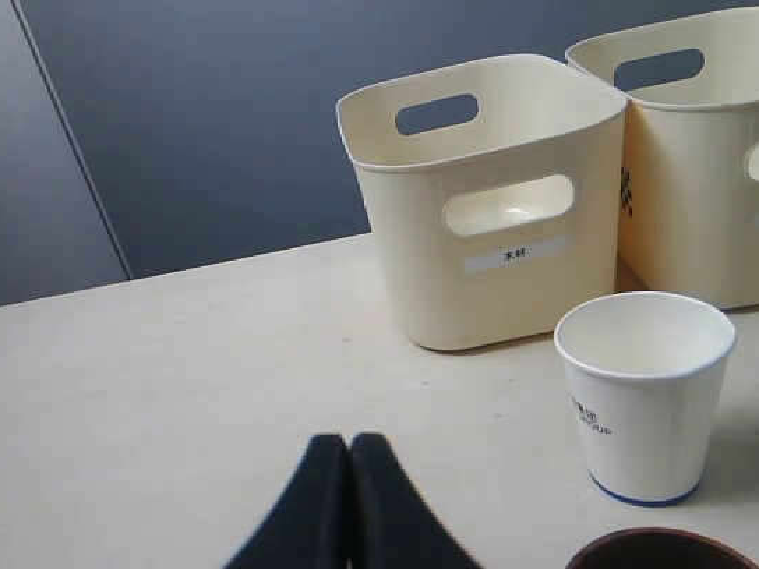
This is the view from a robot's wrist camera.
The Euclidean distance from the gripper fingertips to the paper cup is 303 mm.
